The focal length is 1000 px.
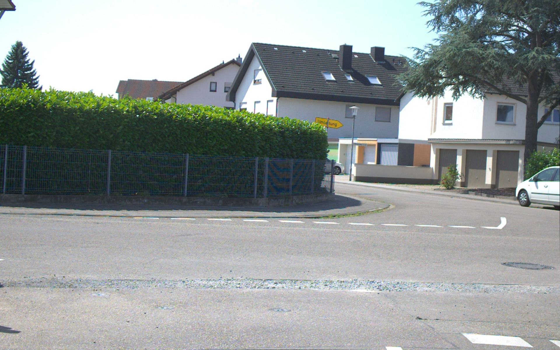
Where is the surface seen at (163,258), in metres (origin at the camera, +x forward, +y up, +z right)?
(12.78, -1.11, -1.46)

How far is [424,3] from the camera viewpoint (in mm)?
48745

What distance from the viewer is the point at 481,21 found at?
4503cm

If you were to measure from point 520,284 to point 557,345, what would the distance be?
151 inches

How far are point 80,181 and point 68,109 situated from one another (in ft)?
5.58

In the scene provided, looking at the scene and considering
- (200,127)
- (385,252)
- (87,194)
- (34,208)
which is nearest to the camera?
(385,252)

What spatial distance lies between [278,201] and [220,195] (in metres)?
1.89

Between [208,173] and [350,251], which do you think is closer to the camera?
[350,251]

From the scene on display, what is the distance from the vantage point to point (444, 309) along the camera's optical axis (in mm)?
10065

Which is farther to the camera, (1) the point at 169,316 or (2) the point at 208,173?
(2) the point at 208,173

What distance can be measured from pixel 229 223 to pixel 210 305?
9801mm

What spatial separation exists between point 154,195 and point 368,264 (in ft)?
37.5

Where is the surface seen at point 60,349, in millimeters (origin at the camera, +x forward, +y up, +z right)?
(7404, -1311, -1612)

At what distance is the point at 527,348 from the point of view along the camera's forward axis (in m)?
8.27

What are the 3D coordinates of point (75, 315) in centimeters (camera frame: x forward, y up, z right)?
(868, -124, -176)

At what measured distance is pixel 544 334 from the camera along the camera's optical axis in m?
9.14

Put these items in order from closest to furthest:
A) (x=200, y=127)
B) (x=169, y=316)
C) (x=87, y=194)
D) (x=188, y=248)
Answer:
1. (x=169, y=316)
2. (x=188, y=248)
3. (x=87, y=194)
4. (x=200, y=127)

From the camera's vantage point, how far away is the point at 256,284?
36.0 ft

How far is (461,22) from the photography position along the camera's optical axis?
4736 centimetres

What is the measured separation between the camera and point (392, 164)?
57914 millimetres

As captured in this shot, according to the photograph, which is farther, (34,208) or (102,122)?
(102,122)

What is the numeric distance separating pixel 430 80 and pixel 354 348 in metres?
41.4

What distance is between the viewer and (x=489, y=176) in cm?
5486
